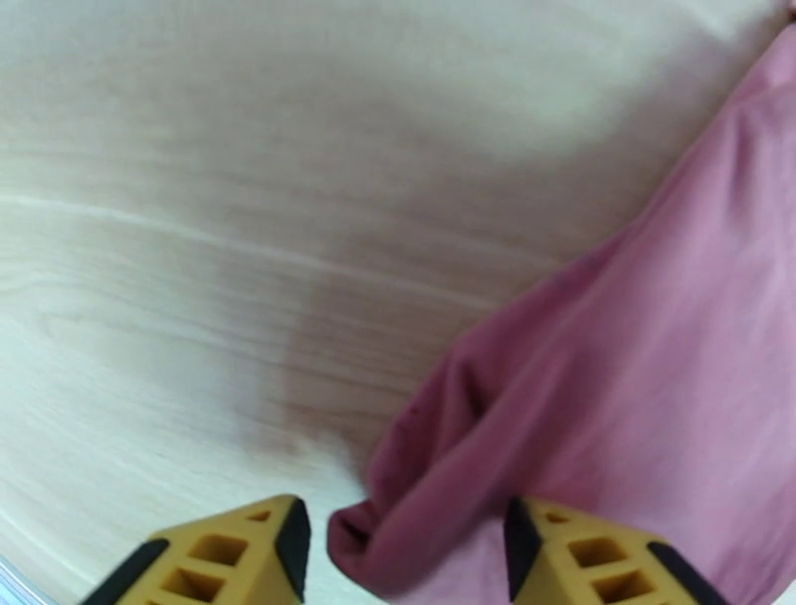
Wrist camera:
Query: How far must the arm move sideways so the gripper is aligned with the pink cloth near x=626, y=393 (cm)? Answer in JSON. Positive means left.
Result: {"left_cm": -5.3}
Query: fingertips to the pink cloth, forward component along the gripper's axis only (cm)? Answer in JSON.
Result: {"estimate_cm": 1.3}
